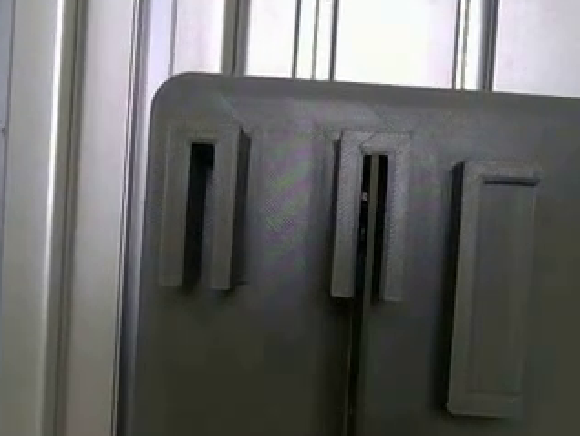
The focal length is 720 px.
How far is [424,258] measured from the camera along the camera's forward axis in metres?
0.169

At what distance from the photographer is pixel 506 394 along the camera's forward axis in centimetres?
16.0

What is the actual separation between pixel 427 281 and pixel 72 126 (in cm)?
9.6

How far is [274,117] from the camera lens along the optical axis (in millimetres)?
171

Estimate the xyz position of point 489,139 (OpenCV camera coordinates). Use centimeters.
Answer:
(4.7, -1.8, 17.0)

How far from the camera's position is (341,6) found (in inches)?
7.10

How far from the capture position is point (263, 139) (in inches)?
6.72

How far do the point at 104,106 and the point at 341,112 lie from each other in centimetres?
5.9

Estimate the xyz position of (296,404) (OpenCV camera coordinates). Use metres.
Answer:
(0.002, 0.044, 0.168)

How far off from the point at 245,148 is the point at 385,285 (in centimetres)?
4.3

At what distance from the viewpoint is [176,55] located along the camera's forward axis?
0.591ft

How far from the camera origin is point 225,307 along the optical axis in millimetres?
170

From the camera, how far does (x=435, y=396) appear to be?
0.168m

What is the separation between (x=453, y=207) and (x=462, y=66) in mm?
38

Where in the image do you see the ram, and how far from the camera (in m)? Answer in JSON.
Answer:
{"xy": [349, 349], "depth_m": 0.169}
